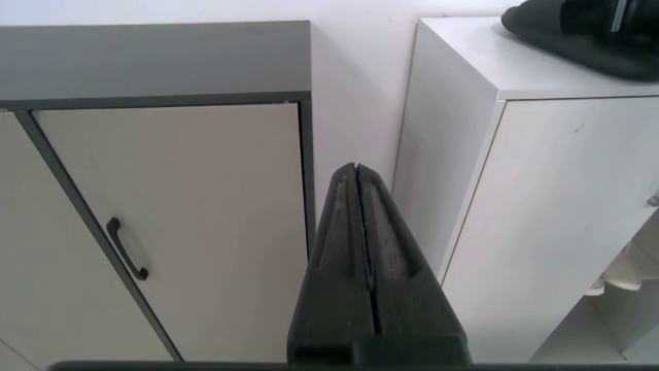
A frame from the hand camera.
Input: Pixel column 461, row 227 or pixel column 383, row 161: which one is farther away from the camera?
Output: pixel column 383, row 161
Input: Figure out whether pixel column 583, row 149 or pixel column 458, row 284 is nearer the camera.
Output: pixel column 583, row 149
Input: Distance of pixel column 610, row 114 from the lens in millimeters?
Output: 303 millimeters
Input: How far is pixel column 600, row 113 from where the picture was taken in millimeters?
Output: 303 millimeters
